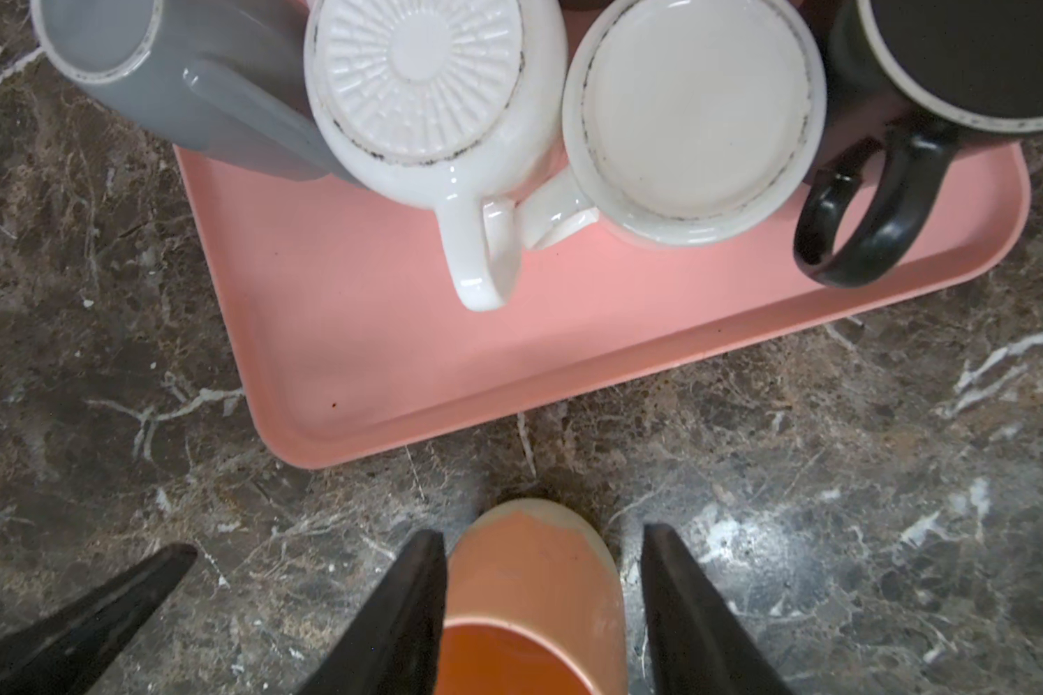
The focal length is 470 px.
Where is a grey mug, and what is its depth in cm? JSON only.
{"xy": [165, 28], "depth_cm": 15.1}
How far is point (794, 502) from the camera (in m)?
0.226
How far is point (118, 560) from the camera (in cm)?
29.2
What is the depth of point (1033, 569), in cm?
21.1
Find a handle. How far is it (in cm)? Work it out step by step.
Pixel: (477, 223)
Edges: (471, 196), (497, 308)
Size in the image = √((497 − 471)² + (308 − 196)²) = 115 px
Physical size ≈ 3.9 cm
Distance from the camera = focal length × physical size ÷ size in the image = 470 × 3.9 ÷ 115 = 15.9 cm
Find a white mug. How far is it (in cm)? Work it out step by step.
Pixel: (435, 51)
Edges: (304, 62), (557, 135)
Size in the image = √((557 − 304)² + (135 − 62)²) = 263 px
Physical size ≈ 8.9 cm
Distance from the camera = focal length × physical size ÷ size in the image = 470 × 8.9 ÷ 263 = 15.9 cm
